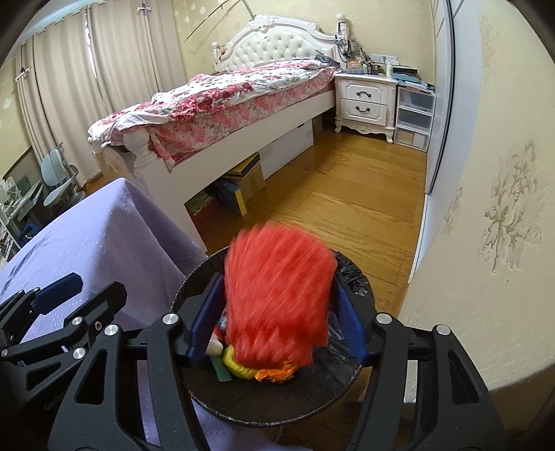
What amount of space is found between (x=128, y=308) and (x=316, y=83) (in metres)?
1.61

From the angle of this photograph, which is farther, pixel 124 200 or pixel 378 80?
pixel 378 80

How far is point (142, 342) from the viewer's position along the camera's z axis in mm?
60

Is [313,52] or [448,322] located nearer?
[448,322]

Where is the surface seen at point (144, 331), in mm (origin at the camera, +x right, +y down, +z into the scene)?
(-54, 43, 65)

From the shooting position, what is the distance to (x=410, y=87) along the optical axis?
116.5cm

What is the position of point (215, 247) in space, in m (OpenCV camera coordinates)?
(-0.295, 0.109, 0.971)

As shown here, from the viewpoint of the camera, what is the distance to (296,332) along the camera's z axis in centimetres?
8.8

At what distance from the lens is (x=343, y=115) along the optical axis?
1636 millimetres

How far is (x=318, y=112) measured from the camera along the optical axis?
1493 mm

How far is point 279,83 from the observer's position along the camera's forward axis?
997 mm

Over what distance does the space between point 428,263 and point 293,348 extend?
526mm

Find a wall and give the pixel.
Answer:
(492,207)

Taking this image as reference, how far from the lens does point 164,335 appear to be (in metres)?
0.06

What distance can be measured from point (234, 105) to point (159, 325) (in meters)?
0.97

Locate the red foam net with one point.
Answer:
(279, 298)

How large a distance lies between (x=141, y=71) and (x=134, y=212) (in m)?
3.12

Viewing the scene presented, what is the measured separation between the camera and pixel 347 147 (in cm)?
154.4

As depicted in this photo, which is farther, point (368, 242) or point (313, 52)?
point (313, 52)
